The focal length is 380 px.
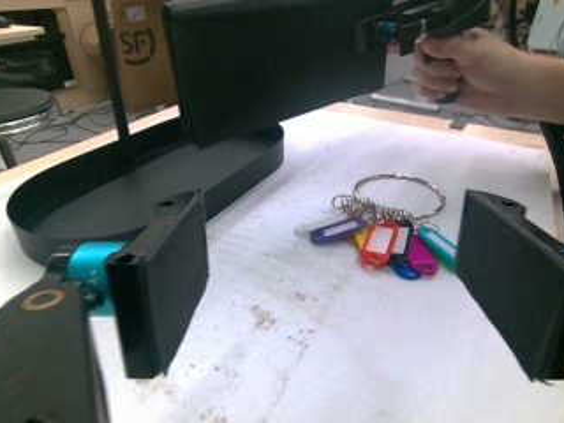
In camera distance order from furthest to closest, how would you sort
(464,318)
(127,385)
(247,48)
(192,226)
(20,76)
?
(20,76) > (247,48) > (464,318) > (127,385) > (192,226)

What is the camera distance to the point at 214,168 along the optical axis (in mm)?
432

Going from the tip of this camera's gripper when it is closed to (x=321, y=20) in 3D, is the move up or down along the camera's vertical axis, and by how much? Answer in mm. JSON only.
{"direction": "up", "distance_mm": 153}

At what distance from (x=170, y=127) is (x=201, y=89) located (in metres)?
0.227

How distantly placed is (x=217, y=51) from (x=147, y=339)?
0.751 feet

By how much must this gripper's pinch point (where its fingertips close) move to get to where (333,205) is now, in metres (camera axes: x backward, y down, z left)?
(-0.246, -0.013, -0.035)

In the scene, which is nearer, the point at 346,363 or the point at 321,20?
the point at 346,363

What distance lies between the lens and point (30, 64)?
2.404 m

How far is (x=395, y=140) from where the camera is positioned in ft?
1.641

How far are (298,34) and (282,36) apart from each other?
1.4 cm

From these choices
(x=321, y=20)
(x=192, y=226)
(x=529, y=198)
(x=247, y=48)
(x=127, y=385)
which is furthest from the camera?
(x=529, y=198)

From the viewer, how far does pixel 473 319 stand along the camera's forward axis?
0.242 metres

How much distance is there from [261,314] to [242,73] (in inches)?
6.64

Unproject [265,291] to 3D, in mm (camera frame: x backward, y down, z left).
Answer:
(-267, 56, 11)

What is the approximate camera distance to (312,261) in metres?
0.293

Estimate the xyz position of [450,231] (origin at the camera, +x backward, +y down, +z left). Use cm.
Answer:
(-32.4, 1.7, -14.6)

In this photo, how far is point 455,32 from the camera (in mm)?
315

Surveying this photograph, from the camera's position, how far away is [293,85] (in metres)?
0.301

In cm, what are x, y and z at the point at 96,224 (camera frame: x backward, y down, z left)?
(-33.9, 1.1, 16.1)

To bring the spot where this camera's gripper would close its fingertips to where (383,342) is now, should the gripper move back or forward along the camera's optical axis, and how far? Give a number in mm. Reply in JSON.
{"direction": "forward", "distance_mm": 116}

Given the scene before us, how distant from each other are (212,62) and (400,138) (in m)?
0.320

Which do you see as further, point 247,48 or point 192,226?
point 247,48

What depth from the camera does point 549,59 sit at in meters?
0.353

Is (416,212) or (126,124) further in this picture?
(126,124)

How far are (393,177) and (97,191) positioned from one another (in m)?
0.306

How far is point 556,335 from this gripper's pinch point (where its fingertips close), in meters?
0.060

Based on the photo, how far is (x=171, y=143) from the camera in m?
0.477
